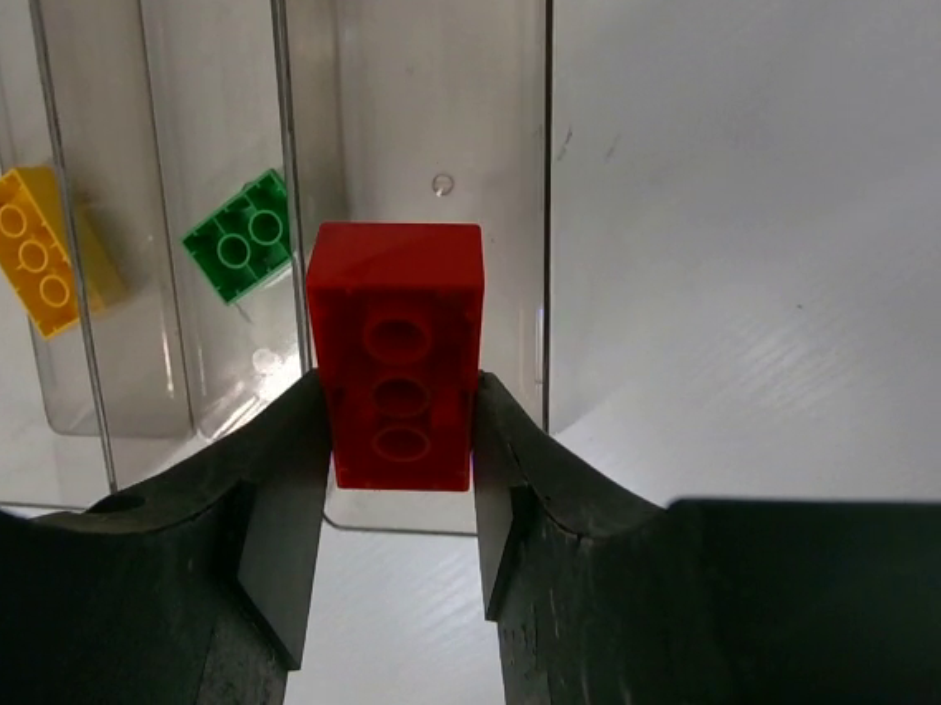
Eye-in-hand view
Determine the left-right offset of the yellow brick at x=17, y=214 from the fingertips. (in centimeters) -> left: 16
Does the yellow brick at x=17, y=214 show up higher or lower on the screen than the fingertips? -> higher
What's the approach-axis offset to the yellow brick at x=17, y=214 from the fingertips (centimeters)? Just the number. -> 11
